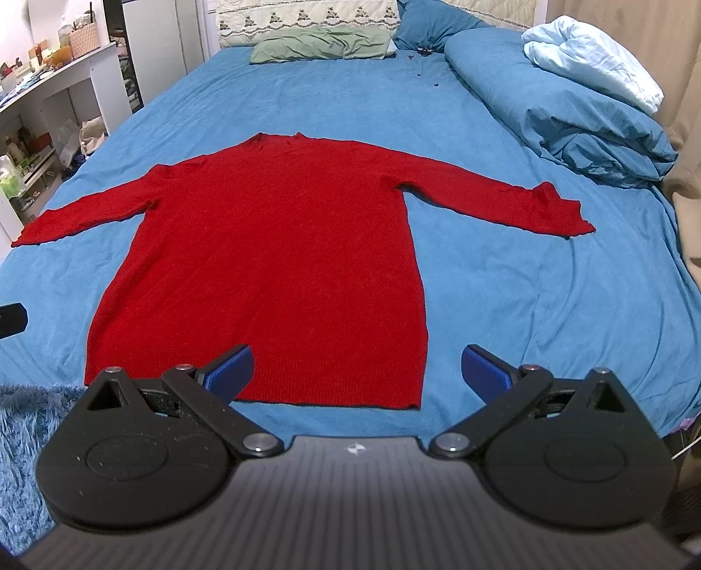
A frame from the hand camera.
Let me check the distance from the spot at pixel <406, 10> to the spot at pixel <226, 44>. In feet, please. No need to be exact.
3 feet.

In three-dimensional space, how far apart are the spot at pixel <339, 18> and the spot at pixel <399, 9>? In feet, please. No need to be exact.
1 foot.

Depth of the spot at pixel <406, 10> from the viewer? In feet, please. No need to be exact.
4 feet.

